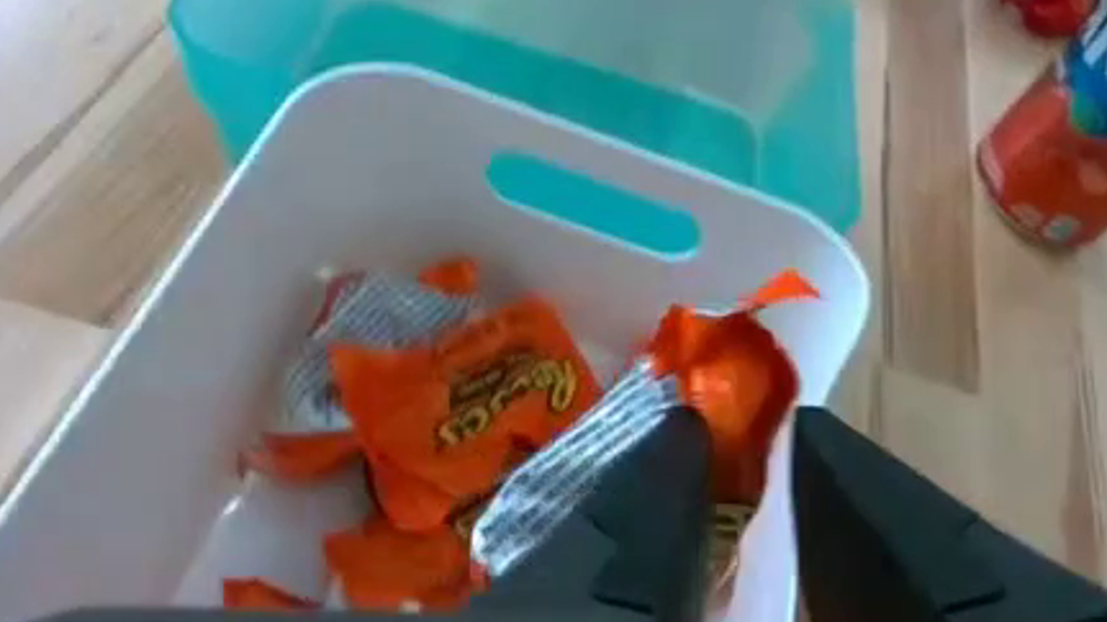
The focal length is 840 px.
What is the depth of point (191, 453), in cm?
18.0
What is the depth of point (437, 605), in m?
0.18
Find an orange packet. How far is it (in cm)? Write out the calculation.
Position in the image: (461, 402)
Edge pixels: (363, 444), (588, 362)
Size in pixels = √((588 - 363)² + (444 - 362)²) = 239 px
Real size ≈ 6.3 cm
Depth = focal length · real size / size in pixels = 840 · 6.3 / 239 = 22.1 cm
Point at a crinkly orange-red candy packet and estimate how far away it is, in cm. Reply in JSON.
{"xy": [723, 353], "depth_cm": 11.0}
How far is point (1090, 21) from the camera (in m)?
0.31
